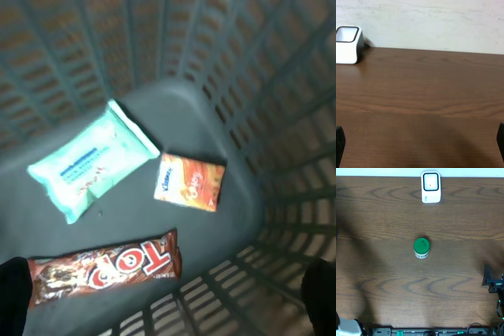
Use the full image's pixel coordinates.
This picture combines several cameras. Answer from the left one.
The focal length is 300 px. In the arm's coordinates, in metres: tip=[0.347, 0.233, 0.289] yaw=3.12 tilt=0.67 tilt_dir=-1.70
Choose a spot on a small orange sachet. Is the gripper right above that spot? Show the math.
Small orange sachet: pixel (190, 182)
Where the gripper would land: (143, 244)
Gap right in the picture ~ 0.051 m
Gap up in the picture ~ 0.070 m
Picture right, in the arm's axes = (cos(yaw), sin(yaw)) = (cos(3.12), sin(3.12)) = (-1.000, 0.022)
Picture up, in the arm's axes = (-sin(yaw), cos(yaw)) = (-0.022, -1.000)
Move = gap right * picture right + gap up * picture up = 0.051 * (-1.000, 0.022) + 0.070 * (-0.022, -1.000) = (-0.053, -0.069) m
New position = tip + move = (0.347, 0.233) + (-0.053, -0.069) = (0.294, 0.164) m
Distance to move = sqrt((-0.053)**2 + (-0.069)**2) = 0.087 m
Lined up (within 0.02 m)? 0.087 >= 0.02, so no
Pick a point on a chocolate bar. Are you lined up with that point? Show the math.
Chocolate bar: pixel (108, 267)
Where the gripper would land: (143, 244)
Gap right in the picture ~ -0.036 m
Gap up in the picture ~ -0.025 m
Picture right, in the arm's axes = (cos(yaw), sin(yaw)) = (cos(3.12), sin(3.12)) = (-1.000, 0.022)
Picture up, in the arm's axes = (-sin(yaw), cos(yaw)) = (-0.022, -1.000)
Move = gap right * picture right + gap up * picture up = -0.036 * (-1.000, 0.022) + (-0.025) * (-0.022, -1.000) = (0.037, 0.024) m
New position = tip + move = (0.347, 0.233) + (0.037, 0.024) = (0.384, 0.257) m
Distance to move = sqrt(0.037**2 + 0.024**2) = 0.044 m
Lined up (within 0.02 m)? 0.044 >= 0.02, so no
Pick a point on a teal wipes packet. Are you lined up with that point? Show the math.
Teal wipes packet: pixel (92, 161)
Where the gripper would land: (143, 244)
Gap right in the picture ~ -0.059 m
Gap up in the picture ~ 0.091 m
Picture right, in the arm's axes = (cos(yaw), sin(yaw)) = (cos(3.12), sin(3.12)) = (-1.000, 0.022)
Picture up, in the arm's axes = (-sin(yaw), cos(yaw)) = (-0.022, -1.000)
Move = gap right * picture right + gap up * picture up = -0.059 * (-1.000, 0.022) + 0.091 * (-0.022, -1.000) = (0.057, -0.092) m
New position = tip + move = (0.347, 0.233) + (0.057, -0.092) = (0.404, 0.141) m
Distance to move = sqrt(0.057**2 + (-0.092)**2) = 0.108 m
Lined up (within 0.02 m)? 0.108 >= 0.02, so no
